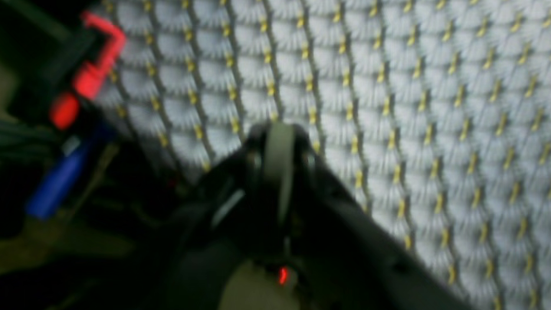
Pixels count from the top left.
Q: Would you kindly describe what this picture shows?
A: A dark, blurry gripper is in front of a pale grey surface with a repeating pattern and yellow marks, with blurry red, blue and black items on the left.
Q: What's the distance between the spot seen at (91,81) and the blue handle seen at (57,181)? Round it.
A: 10cm.
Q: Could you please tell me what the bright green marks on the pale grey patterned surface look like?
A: The marks are yellow, not green; they're small dashes.
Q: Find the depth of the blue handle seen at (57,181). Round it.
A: 27cm.
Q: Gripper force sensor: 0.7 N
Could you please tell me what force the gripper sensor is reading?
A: The gripper force sensor reads 0.7 N.
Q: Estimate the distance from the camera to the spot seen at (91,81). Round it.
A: 23cm.
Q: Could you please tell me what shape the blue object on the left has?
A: It looks long and narrow, like a short bar.
